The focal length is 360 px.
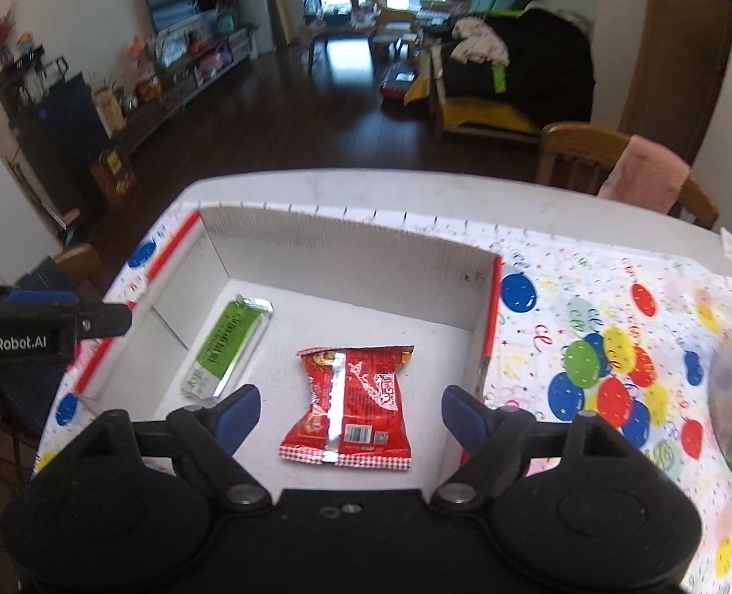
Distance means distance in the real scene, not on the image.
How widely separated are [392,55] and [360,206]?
364.2 cm

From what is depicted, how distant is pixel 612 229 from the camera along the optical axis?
1.361 ft

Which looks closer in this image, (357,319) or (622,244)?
(357,319)

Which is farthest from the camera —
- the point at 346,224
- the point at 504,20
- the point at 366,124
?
the point at 366,124

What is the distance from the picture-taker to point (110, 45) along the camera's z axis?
1.70 metres

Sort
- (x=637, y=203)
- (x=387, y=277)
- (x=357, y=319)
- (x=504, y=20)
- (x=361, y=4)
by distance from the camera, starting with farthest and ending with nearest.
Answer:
(x=361, y=4) → (x=504, y=20) → (x=637, y=203) → (x=357, y=319) → (x=387, y=277)

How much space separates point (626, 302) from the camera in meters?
0.34

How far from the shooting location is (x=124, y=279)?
41.2cm

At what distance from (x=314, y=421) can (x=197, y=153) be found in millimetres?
2356

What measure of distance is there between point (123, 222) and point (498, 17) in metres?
2.31

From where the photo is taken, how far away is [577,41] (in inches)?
45.83

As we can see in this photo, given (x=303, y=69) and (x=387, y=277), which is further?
(x=303, y=69)

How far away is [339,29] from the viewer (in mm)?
2453

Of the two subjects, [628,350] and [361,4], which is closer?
[628,350]

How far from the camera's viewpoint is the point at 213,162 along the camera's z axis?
6.464ft

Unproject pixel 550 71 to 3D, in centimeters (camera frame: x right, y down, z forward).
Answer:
(88.7, -107.9, 128.7)

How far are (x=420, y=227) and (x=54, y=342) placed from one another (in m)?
0.39

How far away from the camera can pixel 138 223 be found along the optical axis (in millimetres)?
1660

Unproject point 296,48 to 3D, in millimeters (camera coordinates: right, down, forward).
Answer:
(-817, -3049, 3543)

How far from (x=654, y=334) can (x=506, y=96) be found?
5.186 feet

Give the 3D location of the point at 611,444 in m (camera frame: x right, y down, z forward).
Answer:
(0.061, 0.036, 0.067)

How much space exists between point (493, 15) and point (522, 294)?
1793mm

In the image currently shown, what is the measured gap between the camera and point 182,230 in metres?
0.30
